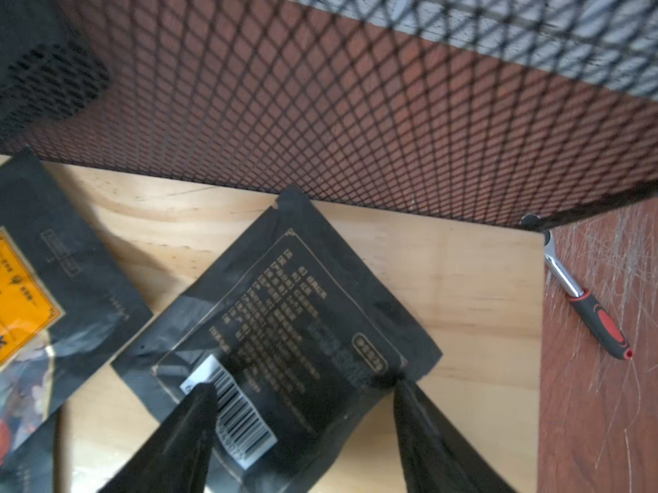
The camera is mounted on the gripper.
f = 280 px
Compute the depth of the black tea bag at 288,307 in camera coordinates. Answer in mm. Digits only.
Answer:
95
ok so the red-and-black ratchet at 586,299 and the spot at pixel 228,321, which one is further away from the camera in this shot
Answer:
red-and-black ratchet at 586,299
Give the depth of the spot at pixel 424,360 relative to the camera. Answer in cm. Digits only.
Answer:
10.1
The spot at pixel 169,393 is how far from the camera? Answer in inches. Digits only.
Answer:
3.5
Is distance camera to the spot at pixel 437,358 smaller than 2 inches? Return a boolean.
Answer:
False
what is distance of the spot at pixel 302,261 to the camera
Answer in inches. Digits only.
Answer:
3.8
